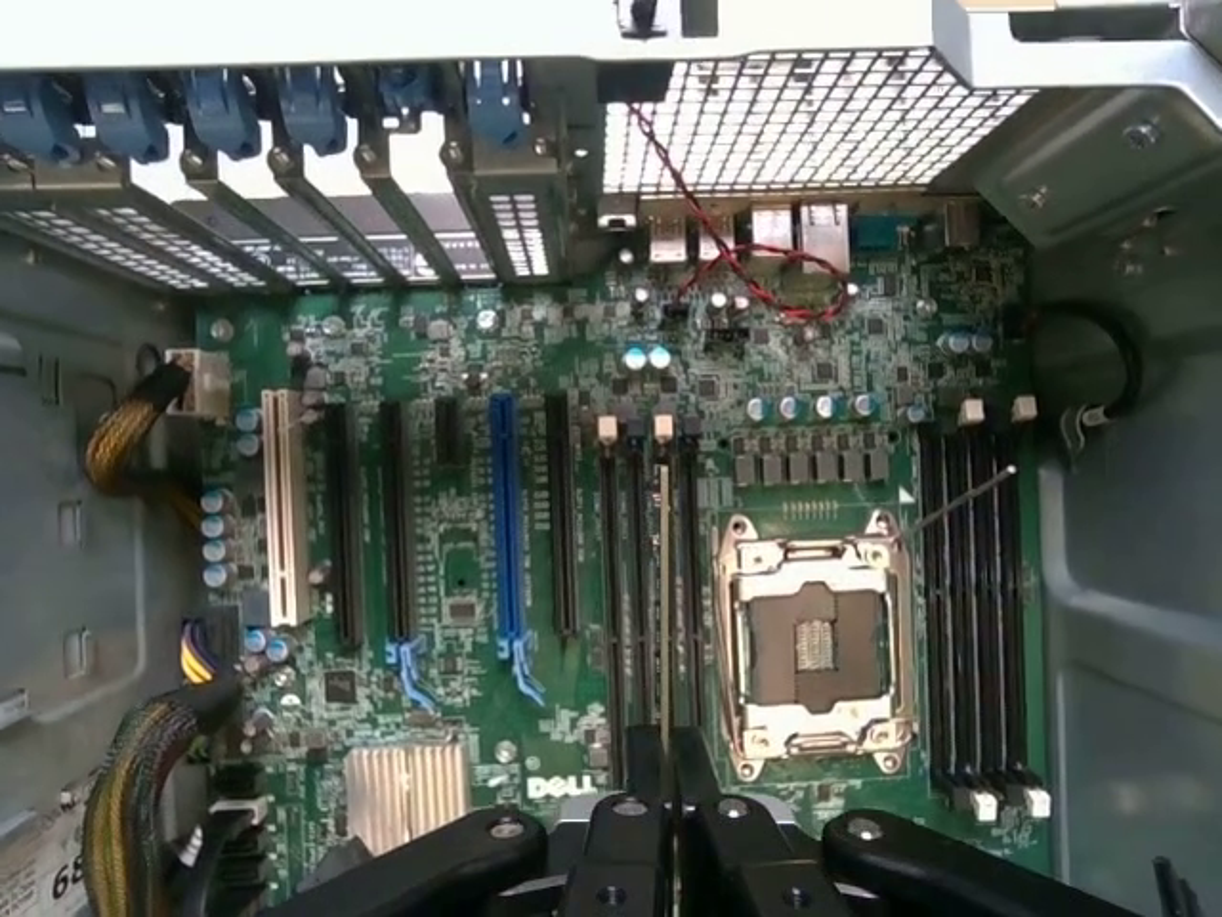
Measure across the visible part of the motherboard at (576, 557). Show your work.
Real size ≈ 31.7 cm
Edge pixels: (205, 572), (1037, 540)
Size in the image = √((1037 − 205)² + (572 − 540)²) = 833 px
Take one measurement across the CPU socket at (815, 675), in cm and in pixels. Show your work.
Real size ≈ 8.2 cm
Edge pixels: (811, 542), (819, 756)
Size in the image = √((819 − 811)² + (756 − 542)²) = 214 px
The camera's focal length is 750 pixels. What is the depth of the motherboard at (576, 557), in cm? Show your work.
Depth = focal length × real size ÷ size in the image = 750 × 31.7 ÷ 833 = 28.5 cm
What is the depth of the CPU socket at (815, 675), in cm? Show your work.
Depth = focal length × real size ÷ size in the image = 750 × 8.2 ÷ 214 = 28.7 cm
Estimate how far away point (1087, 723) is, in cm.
27.3
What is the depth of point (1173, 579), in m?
0.23
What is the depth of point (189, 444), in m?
0.28
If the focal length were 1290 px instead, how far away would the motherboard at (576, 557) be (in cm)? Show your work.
Depth = focal length × real size ÷ size in the image = 1290 × 31.7 ÷ 833 = 49.1 cm
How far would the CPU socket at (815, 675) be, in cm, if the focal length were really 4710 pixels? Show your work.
Depth = focal length × real size ÷ size in the image = 4710 × 8.2 ÷ 214 = 180.5 cm
